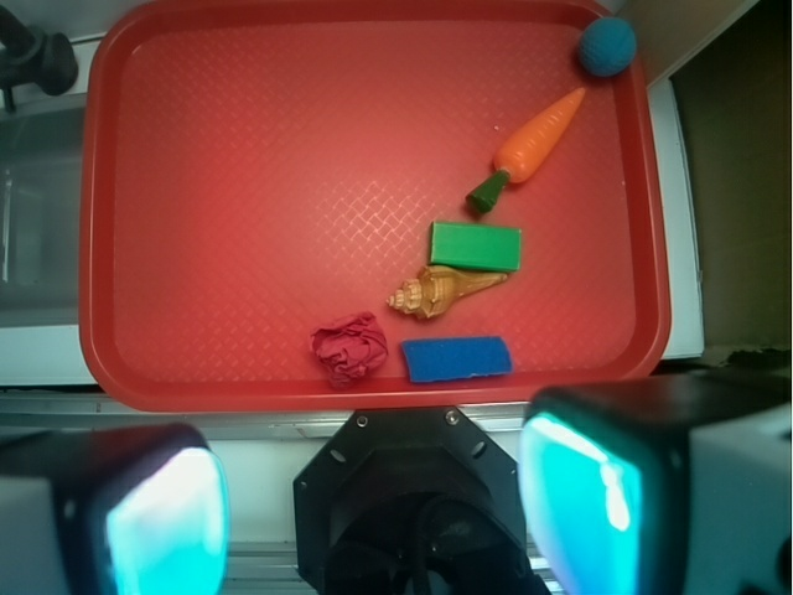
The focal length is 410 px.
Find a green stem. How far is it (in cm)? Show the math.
Pixel: (487, 192)
Opposite edges: (474, 207), (507, 174)
Size in pixels = √((507 − 474)² + (207 − 174)²) = 47 px
Physical size ≈ 3.1 cm
Distance = focal length × physical size ÷ size in pixels = 410 × 3.1 ÷ 47 = 27.0 cm
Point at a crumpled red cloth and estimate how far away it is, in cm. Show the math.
Pixel: (350, 346)
Opposite edges: (319, 364), (383, 333)
Size in pixels = √((383 − 319)² + (364 − 333)²) = 71 px
Physical size ≈ 4.6 cm
Distance = focal length × physical size ÷ size in pixels = 410 × 4.6 ÷ 71 = 26.6 cm
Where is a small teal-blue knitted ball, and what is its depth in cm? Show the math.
Pixel: (608, 46)
Opposite edges: (579, 47), (636, 47)
Size in pixels = 636 − 579 = 57 px
Physical size ≈ 3.9 cm
Distance = focal length × physical size ÷ size in pixels = 410 × 3.9 ÷ 57 = 28.1 cm
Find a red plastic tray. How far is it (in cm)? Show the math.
Pixel: (248, 186)
Opposite edges: (82, 206), (659, 206)
Size in pixels = 659 − 82 = 577 px
Physical size ≈ 40.4 cm
Distance = focal length × physical size ÷ size in pixels = 410 × 40.4 ÷ 577 = 28.7 cm
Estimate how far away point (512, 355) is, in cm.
28.6
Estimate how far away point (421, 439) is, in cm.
25.5
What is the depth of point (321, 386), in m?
0.28
